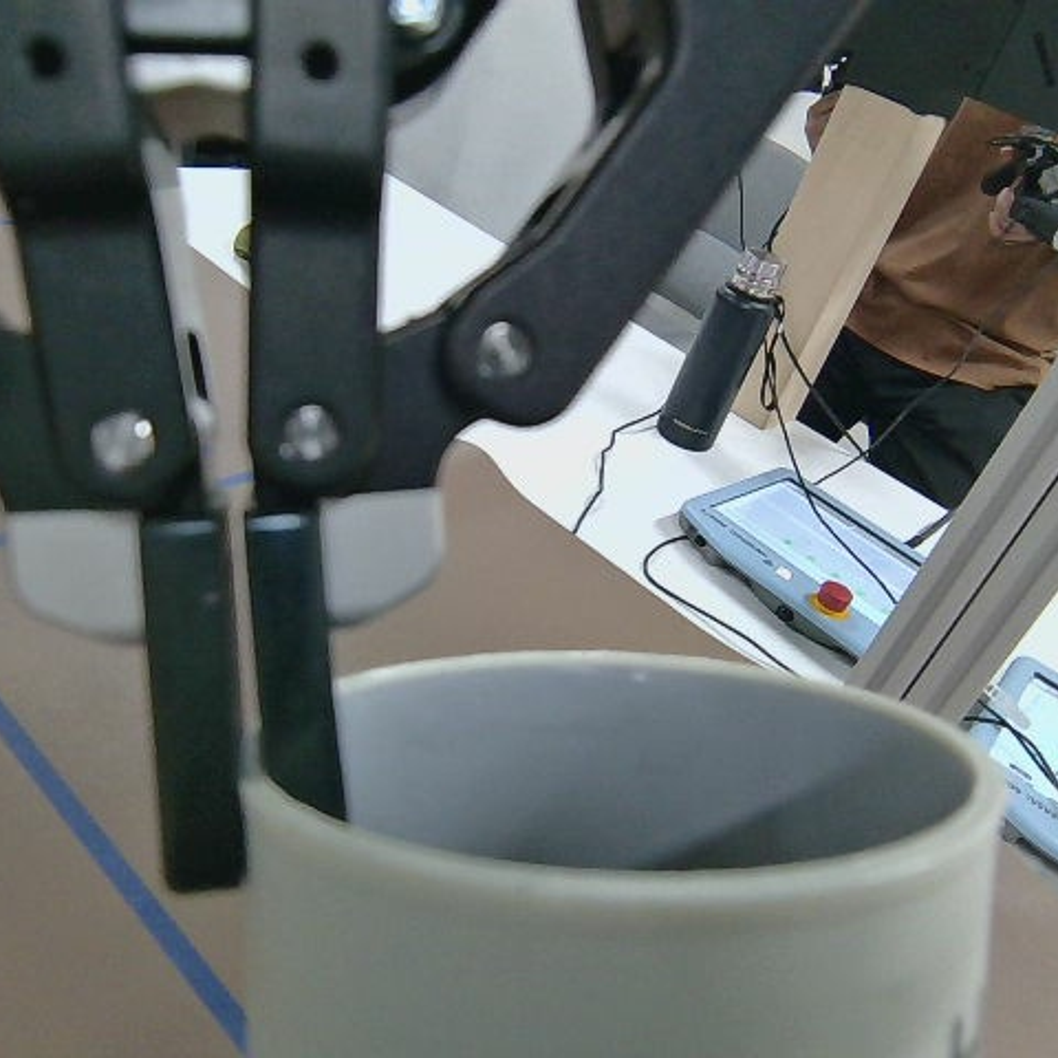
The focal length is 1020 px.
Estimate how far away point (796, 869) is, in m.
0.093
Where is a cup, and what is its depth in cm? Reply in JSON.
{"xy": [602, 854], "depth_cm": 15.9}
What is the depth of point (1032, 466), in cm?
50.6
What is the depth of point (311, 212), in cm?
10.7
